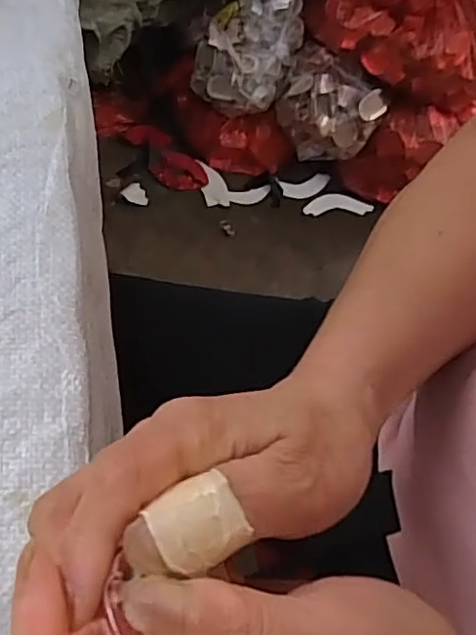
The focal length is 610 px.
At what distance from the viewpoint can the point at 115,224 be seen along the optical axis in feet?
3.782

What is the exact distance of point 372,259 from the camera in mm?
280

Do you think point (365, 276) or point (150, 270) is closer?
point (365, 276)

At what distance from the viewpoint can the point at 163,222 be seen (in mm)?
1192

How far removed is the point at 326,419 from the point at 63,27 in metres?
0.312

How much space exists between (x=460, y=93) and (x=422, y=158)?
0.126m

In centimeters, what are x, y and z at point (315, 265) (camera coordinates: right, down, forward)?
(13.2, -9.9, 121.0)

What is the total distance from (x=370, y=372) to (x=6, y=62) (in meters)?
0.277

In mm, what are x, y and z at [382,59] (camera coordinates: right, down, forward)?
(235, -449, 1124)

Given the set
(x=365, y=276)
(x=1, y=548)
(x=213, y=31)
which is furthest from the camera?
(x=213, y=31)

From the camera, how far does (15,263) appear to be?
11.32 inches

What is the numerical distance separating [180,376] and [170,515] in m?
0.290

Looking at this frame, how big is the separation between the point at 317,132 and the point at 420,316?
0.987 m

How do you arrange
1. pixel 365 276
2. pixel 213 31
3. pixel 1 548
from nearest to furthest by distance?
pixel 1 548
pixel 365 276
pixel 213 31

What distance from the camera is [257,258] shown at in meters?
1.203

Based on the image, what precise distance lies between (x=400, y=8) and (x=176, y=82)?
447 mm

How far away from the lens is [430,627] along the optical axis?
0.554ft

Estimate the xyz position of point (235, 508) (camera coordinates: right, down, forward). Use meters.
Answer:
(-0.002, 0.050, 0.162)

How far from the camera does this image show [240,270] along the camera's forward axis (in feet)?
3.892

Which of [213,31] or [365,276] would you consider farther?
[213,31]

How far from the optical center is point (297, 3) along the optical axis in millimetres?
1158

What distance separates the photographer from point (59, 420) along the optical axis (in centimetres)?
25.6

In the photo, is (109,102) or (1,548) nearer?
(1,548)
